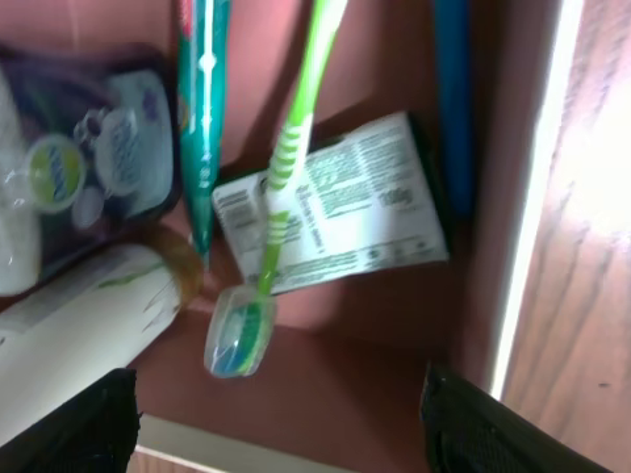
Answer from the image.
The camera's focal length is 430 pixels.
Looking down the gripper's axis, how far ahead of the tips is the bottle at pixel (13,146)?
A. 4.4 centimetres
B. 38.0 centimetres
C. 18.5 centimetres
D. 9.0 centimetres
A
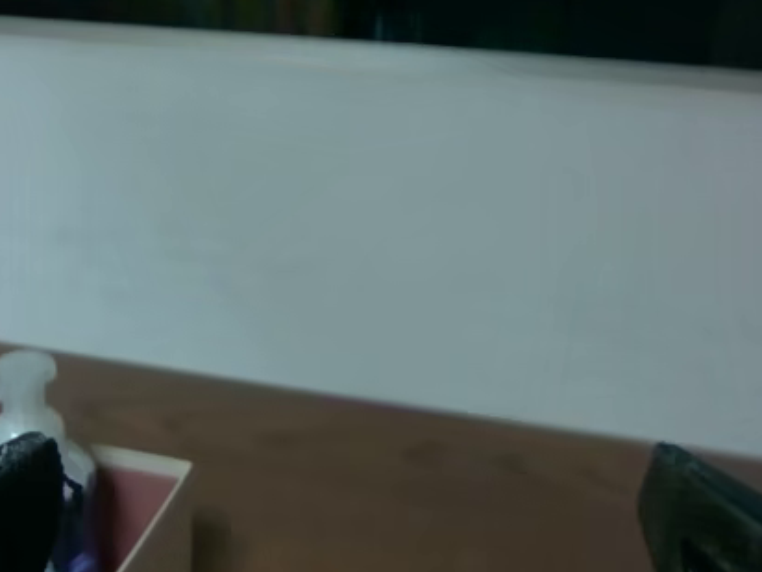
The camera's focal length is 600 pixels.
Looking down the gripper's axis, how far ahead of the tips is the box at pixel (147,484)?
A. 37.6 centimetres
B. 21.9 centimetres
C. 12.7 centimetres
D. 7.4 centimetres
B
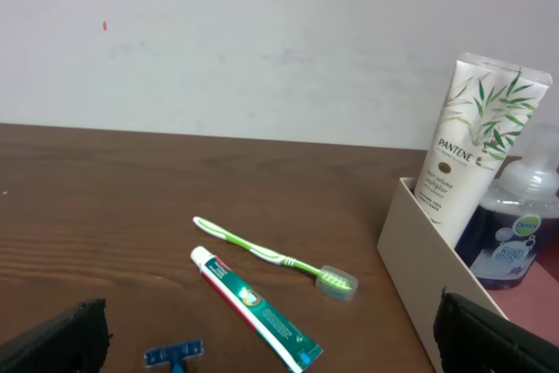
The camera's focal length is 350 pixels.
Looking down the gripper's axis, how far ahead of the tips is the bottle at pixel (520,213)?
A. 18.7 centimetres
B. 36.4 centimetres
A
